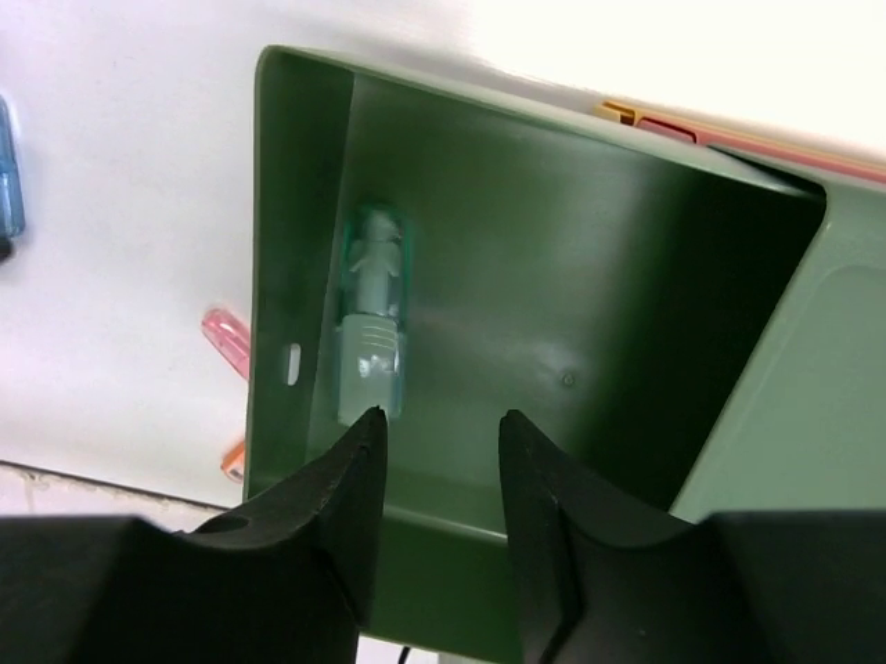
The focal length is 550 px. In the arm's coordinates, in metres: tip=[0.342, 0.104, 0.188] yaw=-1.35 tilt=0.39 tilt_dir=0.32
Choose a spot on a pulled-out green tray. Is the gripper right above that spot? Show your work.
Pulled-out green tray: pixel (604, 266)
Where the gripper would land: (450, 327)
Error right in the image ≈ 0.053 m
Error up in the image ≈ 0.025 m
Image right, in the arm's axes = (cos(yaw), sin(yaw)) = (cos(-1.35), sin(-1.35)) = (0.219, -0.976)
Image up, in the arm's axes = (-sin(yaw), cos(yaw)) = (0.976, 0.219)
Move = error right * image right + error up * image up = 0.053 * (0.219, -0.976) + 0.025 * (0.976, 0.219) = (0.036, -0.046) m
Goal = tip + move = (0.342, 0.104) + (0.036, -0.046) = (0.378, 0.058) m
Length of the move = sqrt(0.036^2 + (-0.046)^2) = 0.058 m
Lined up (within 0.02 m)? 0.058 >= 0.02, so no
